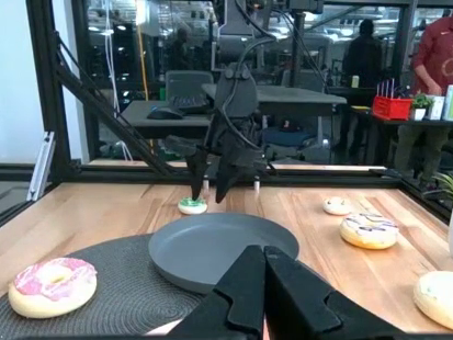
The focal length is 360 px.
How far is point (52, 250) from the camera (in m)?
0.482
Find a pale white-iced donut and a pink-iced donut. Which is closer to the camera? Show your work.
Pale white-iced donut: pixel (369, 230), depth ≈ 50.9 cm
Pink-iced donut: pixel (54, 286), depth ≈ 35.8 cm
Compare the depths: 35.8 < 50.9
Closer to the camera: pink-iced donut
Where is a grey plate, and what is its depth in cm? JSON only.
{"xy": [197, 245], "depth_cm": 49.4}
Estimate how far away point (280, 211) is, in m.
0.640
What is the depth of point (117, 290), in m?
0.398
